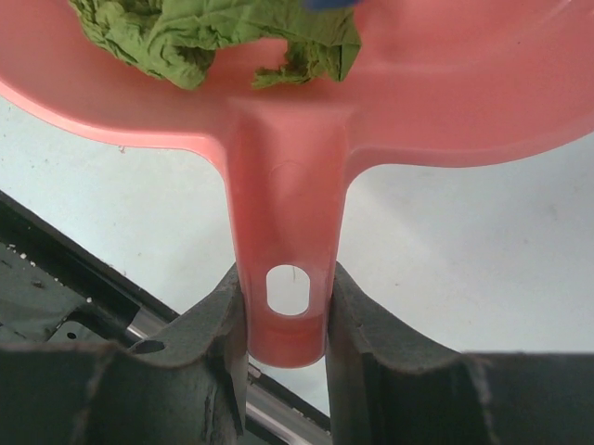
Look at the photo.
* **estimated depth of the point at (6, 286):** 26 centimeters
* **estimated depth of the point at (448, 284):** 24 centimeters
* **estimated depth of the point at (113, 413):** 3 centimeters
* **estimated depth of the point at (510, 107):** 9 centimeters
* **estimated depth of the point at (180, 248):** 24 centimeters
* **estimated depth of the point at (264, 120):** 9 centimeters
